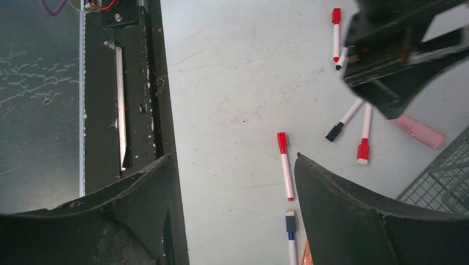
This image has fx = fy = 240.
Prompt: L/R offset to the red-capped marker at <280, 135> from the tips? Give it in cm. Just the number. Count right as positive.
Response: +7

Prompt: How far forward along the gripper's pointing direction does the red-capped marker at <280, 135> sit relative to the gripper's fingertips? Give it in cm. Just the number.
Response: 15

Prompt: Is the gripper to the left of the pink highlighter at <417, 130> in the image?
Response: Yep

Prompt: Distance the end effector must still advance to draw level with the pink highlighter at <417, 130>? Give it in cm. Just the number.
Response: 15

